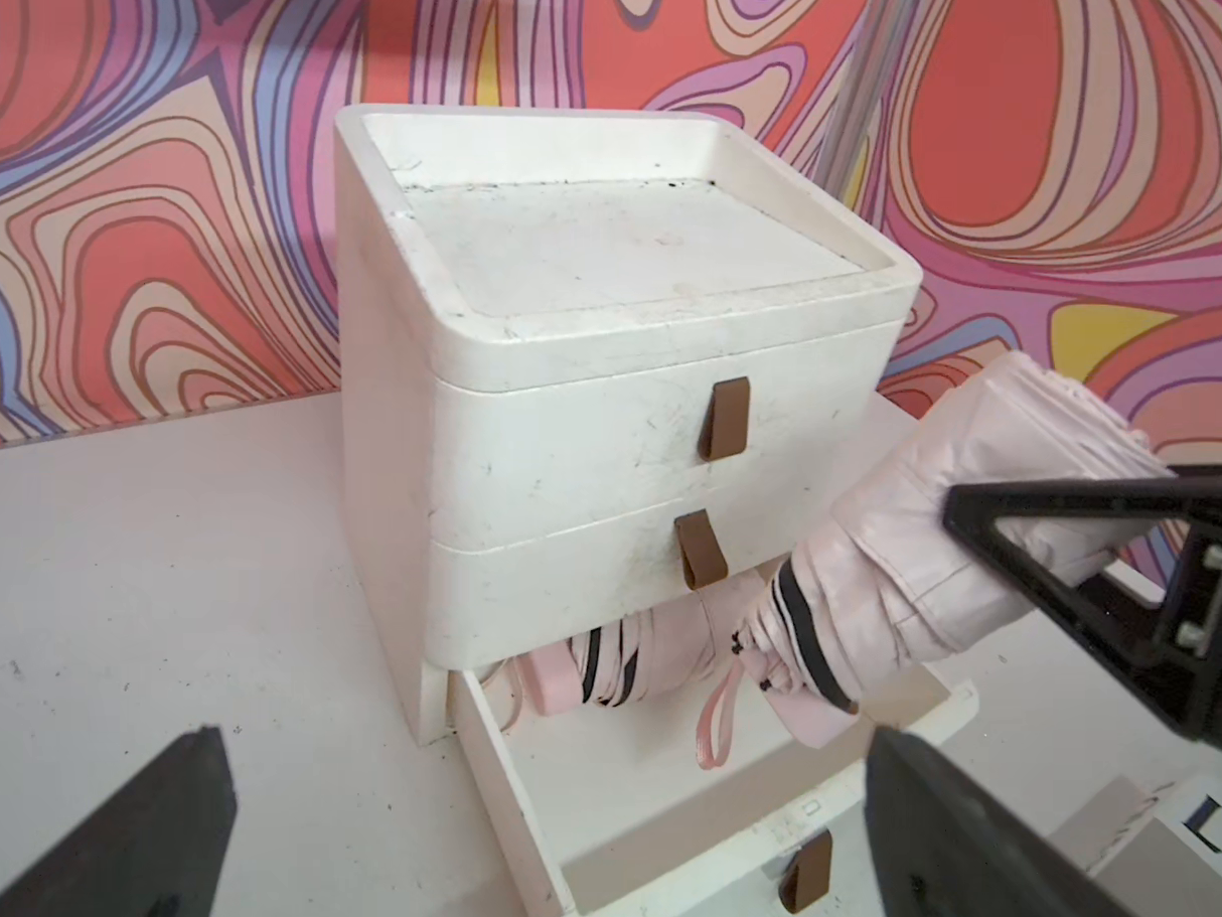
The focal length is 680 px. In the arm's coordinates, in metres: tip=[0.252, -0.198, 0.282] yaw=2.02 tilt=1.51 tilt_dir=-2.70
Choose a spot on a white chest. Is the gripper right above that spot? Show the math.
White chest: at (565, 443)
Going straight down, the gripper lands: below the picture
Gap right in the picture ≈ 0.018 m
Gap up in the picture ≈ 0.168 m
Picture right, in the arm's axes = (cos(yaw), sin(yaw)) = (cos(2.02), sin(2.02)) = (-0.434, 0.901)
Picture up, in the arm's axes = (-sin(yaw), cos(yaw)) = (-0.901, -0.434)
Move = gap right × picture right + gap up × picture up = 0.018 × (-0.434, 0.901) + 0.168 × (-0.901, -0.434) = (-0.159, -0.057) m
New position = tip + move = (0.252, -0.198) + (-0.159, -0.057) = (0.093, -0.255) m
Distance to move = √((-0.159)² + (-0.057)²) = 0.169 m
Lined up (within 0.02 m)? 0.169 ≥ 0.02, so no
